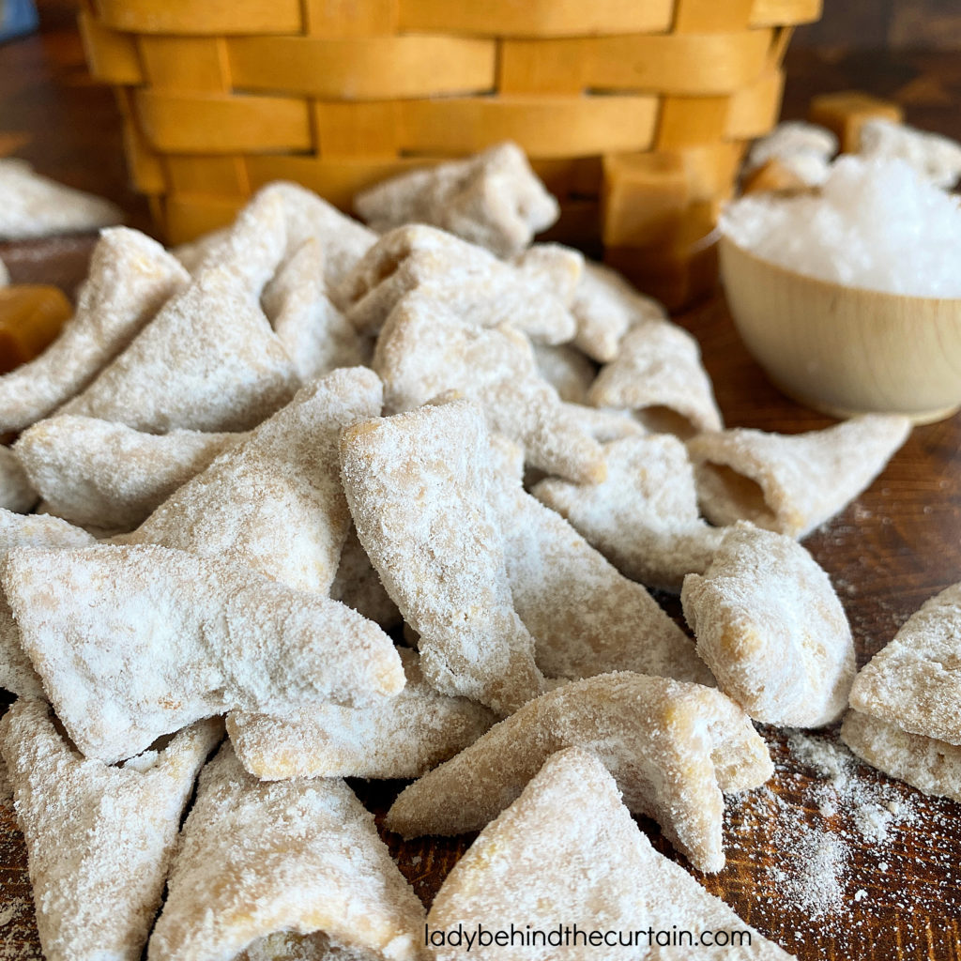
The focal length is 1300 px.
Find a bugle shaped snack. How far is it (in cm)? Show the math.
Location: (630, 744)
Opposite edges: (402, 793), (762, 744)
Size in the image = sqrt((762 - 402)^2 + (793 - 744)^2) = 363 px
Physical size: about 3.5 cm
Distance = focal length * physical size / size in the image = 1300 * 3.5 / 363 = 12.5 cm
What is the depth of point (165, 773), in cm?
12.8
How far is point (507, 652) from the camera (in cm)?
13.6
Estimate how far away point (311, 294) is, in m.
0.167
